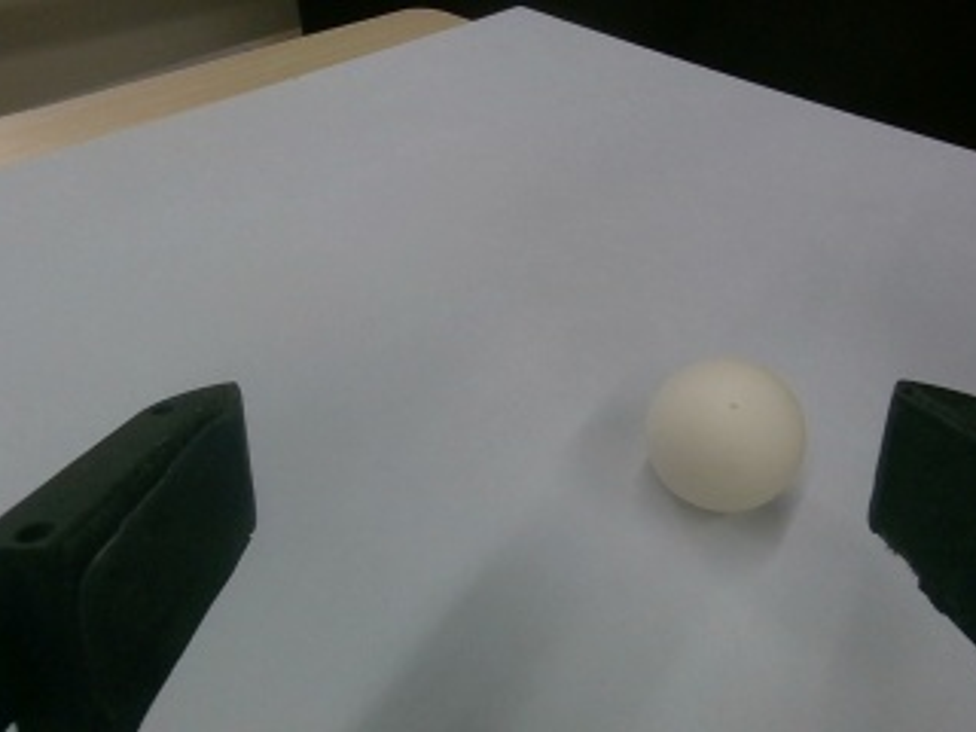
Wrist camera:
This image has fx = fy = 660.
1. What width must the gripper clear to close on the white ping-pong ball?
1.5 in.
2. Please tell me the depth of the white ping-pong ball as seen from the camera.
6.2 in.
